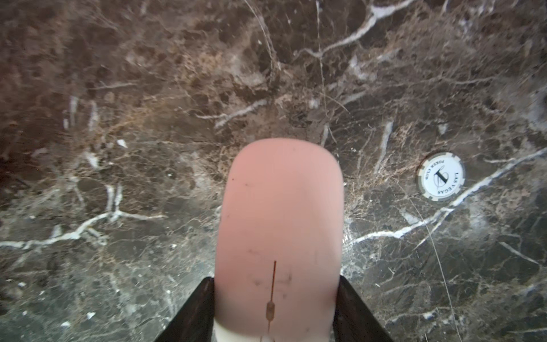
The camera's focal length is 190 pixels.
Prompt: So how far away from us is the spot at column 195, row 205 in this picture?
(A) 17 centimeters
(B) 33 centimeters
Response: (A)

Prompt: How far into the scene is the spot at column 65, row 176, counting from the camera?
(A) 17 centimeters
(B) 34 centimeters
(C) 66 centimeters
(D) 9 centimeters
Response: (A)

Prompt: How far does the spot at column 284, row 82 lie from the point of view of this shot?
(A) 32 centimeters
(B) 16 centimeters
Response: (B)

Prompt: Please give distance of the spot at column 432, row 77 from the spot at column 224, row 159.
(A) 39 centimeters
(B) 19 centimeters
Response: (B)

Prompt: How far off is the spot at column 48, row 322 from whoever took this picture?
(A) 19 centimeters
(B) 13 centimeters
(C) 9 centimeters
Response: (A)

Prompt: How far is the spot at column 48, row 322 located from the spot at column 195, row 205?
(A) 28 centimeters
(B) 60 centimeters
(C) 19 centimeters
(D) 41 centimeters
Response: (C)

Prompt: Give me the depth of the spot at column 432, row 77.
(A) 10 centimeters
(B) 26 centimeters
(C) 6 centimeters
(D) 16 centimeters
Response: (D)

